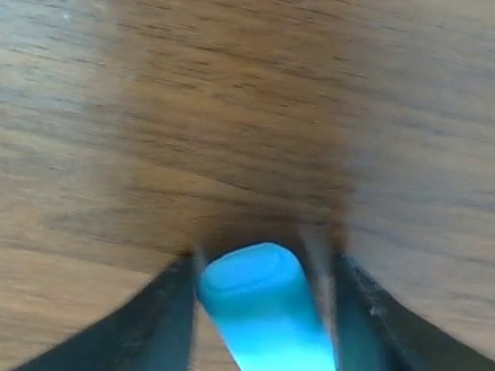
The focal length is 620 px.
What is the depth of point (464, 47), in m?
0.121
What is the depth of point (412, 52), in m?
0.121
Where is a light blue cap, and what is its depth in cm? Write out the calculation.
Location: (257, 296)
Endpoints: (225, 342), (313, 301)
Size in the image = √((313 − 225)² + (342 − 301)²) = 97 px
Real size ≈ 2.2 cm
Depth = focal length × real size ÷ size in the image = 620 × 2.2 ÷ 97 = 14.1 cm
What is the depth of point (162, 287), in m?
0.117
